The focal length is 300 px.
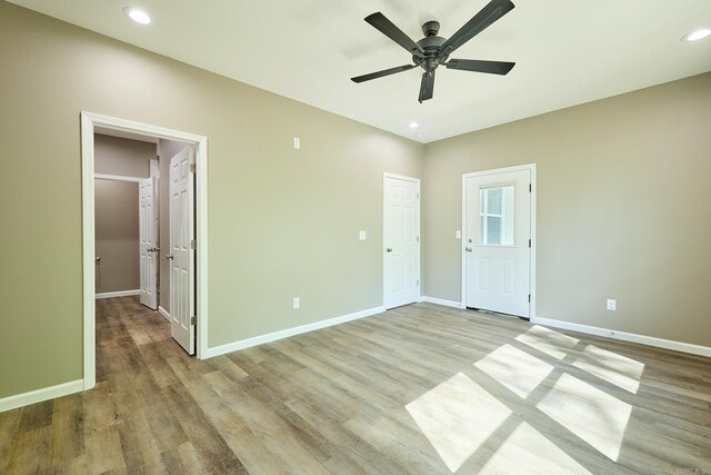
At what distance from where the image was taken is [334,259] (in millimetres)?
4145

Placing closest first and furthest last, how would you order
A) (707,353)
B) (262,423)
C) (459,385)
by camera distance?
(262,423) < (459,385) < (707,353)

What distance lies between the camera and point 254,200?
11.0 ft

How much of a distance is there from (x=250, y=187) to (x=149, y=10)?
1.62m

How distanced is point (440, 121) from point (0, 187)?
180 inches

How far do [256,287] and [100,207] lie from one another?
469 cm

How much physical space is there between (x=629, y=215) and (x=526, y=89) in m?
1.89

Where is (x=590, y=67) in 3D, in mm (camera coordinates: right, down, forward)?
(2306, -1668, 2949)

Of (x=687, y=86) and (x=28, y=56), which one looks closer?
(x=28, y=56)

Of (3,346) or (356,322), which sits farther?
(356,322)

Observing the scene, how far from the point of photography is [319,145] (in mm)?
3945

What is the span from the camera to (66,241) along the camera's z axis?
235 centimetres

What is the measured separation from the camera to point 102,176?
5.27 metres

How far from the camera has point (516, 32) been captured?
7.98 ft

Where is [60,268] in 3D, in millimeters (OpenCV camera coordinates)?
(-2287, 241, 2330)

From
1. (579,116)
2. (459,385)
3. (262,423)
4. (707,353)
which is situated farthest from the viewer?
(579,116)

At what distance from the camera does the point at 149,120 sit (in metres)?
2.68

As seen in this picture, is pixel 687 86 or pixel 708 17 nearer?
pixel 708 17

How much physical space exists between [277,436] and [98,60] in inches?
125

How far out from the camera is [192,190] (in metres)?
3.05

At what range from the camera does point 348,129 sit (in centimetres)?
428

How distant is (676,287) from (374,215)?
3.56 meters

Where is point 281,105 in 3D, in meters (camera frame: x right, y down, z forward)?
(-0.88, -1.57, 3.56)
